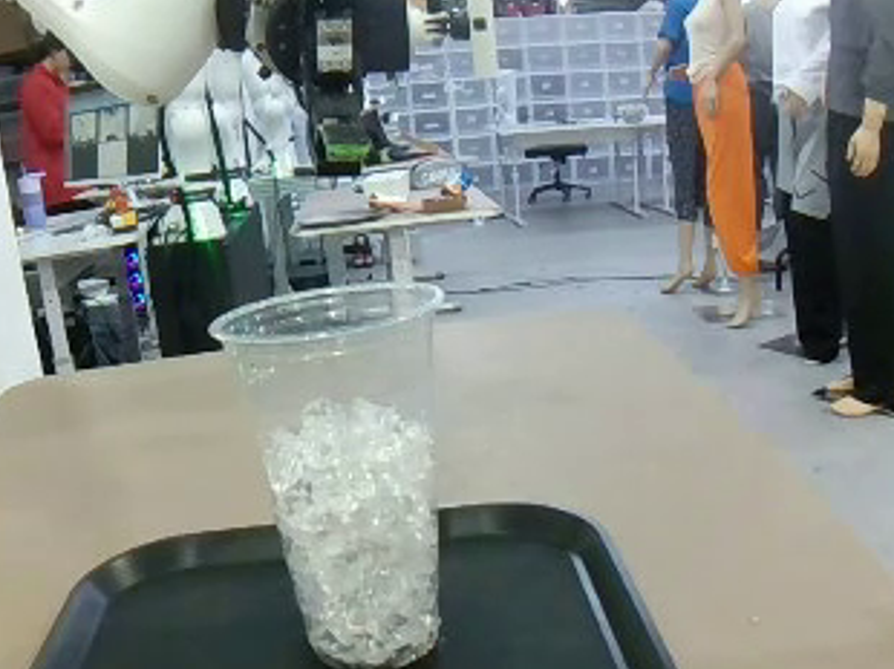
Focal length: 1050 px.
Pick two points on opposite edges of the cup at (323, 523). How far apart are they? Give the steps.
Real size ≈ 14.5 cm
Edges: (321, 658), (327, 289)
Apparent size = sqrt((327 - 321)^2 + (658 - 289)^2) = 369 px
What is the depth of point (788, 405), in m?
3.074
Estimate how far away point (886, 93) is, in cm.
258.1
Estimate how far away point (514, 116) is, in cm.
534.0
